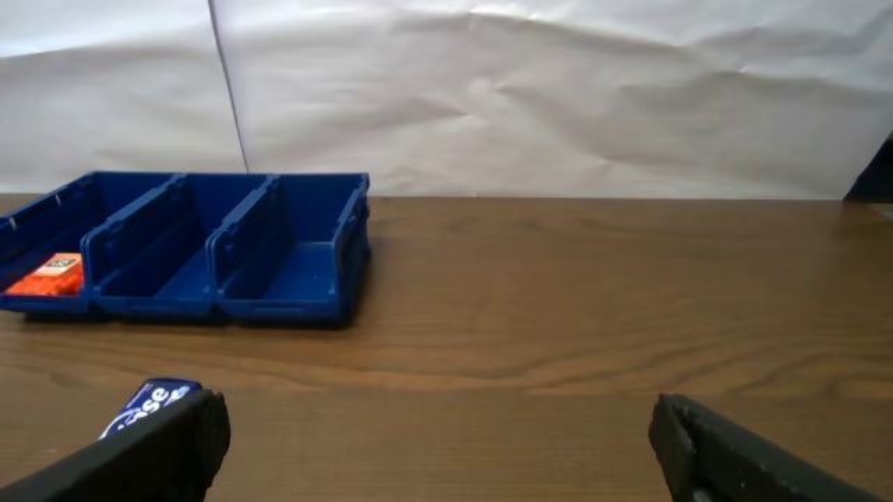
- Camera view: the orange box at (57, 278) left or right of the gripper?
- left
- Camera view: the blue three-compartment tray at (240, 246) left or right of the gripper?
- left
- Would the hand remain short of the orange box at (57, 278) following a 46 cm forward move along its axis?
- no
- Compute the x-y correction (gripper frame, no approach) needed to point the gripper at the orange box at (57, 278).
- 0.337 m left; 0.128 m down
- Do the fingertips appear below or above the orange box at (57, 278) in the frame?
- below
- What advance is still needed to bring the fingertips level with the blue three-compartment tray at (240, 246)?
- about 0.262 m
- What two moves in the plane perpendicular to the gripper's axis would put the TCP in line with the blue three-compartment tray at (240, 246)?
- 0.175 m left; 0.100 m down
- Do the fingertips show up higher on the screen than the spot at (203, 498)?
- yes
